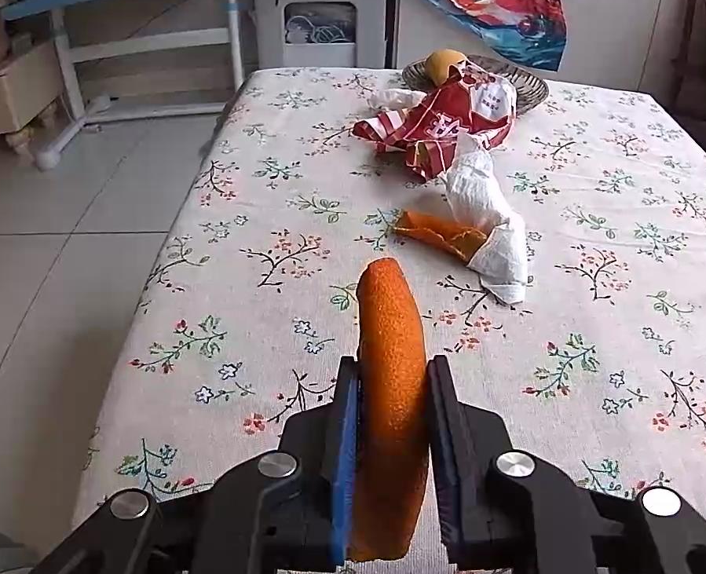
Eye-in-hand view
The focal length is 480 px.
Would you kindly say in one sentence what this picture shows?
A black gripper holds a curved orange item that looks like a piece of peel above a table covered with a floral cloth.
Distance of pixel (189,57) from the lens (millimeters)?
Somewhere near 1384 millimeters.
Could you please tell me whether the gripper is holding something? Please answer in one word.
Yes
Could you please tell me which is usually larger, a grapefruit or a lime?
A grapefruit is usually larger than a lime.
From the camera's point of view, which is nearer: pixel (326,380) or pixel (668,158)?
Pixel (326,380) is closer to the camera.
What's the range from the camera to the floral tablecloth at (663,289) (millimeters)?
Approximately 272 millimeters.
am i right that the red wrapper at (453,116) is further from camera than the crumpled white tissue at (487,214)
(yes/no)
Yes.
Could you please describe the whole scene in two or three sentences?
A gripper holds a curved orange piece over a table with a light cloth patterned with flowers and sprigs. Further along the table are another orange piece, some crumpled white tissue, a red and white wrapper and a woven basket with a round yellow item. A tiled floor and some furniture can be seen beyond the table.
